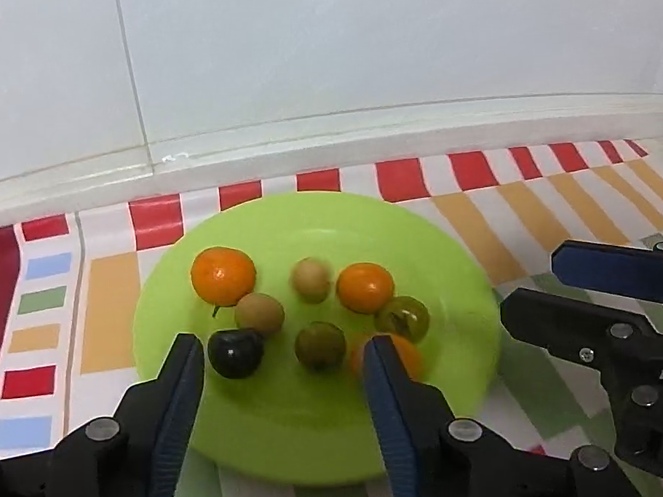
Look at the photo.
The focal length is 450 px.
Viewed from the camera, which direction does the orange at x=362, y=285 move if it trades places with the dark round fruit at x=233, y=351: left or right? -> left
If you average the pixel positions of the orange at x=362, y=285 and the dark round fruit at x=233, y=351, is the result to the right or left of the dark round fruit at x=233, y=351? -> right
